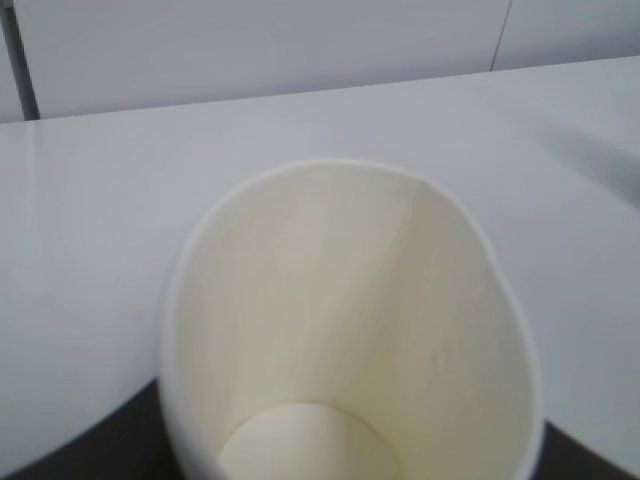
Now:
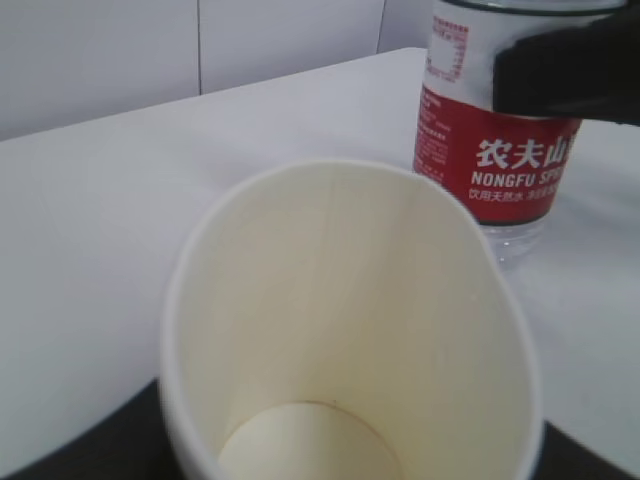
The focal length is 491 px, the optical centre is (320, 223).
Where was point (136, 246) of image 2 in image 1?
[460, 196]
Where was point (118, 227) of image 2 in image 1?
[442, 178]
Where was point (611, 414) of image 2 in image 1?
out of view
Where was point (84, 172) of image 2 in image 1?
[403, 131]
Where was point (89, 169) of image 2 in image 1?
[406, 129]
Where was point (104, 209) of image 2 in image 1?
[427, 162]
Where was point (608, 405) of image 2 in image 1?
out of view
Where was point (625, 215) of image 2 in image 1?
out of view
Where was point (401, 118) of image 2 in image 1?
out of view
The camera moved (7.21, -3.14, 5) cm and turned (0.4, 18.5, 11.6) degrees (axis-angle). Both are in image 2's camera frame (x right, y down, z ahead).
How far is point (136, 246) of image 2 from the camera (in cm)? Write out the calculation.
In image 1: (460, 196)
Lens distortion: small
With the camera's turn undone = (460, 196) rotated by (-0.4, -18.5, -11.6) degrees = (291, 189)
Disparity in x = 291 - 136 = 155 px
Pixels from centre = 291 - 320 = -29 px
Depth = (focal length * move right - pixels from centre * move ahead) / disparity = (491 * 7.21 - (-29) * 5) / 155 = (3540.11 - (-145)) / 155 = 3685.11 / 155 = 23.8 cm
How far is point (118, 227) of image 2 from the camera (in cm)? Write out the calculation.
In image 1: (442, 178)
Lens distortion: small
With the camera's turn undone = (442, 178) rotated by (-0.4, -18.5, -11.6) degrees = (271, 175)
Disparity in x = 271 - 118 = 153 px
Pixels from centre = 271 - 320 = -49 px
Depth = (focal length * move right - pixels from centre * move ahead) / disparity = (491 * 7.21 - (-49) * 5) / 153 = (3540.11 - (-245)) / 153 = 3785.11 / 153 = 24.7 cm
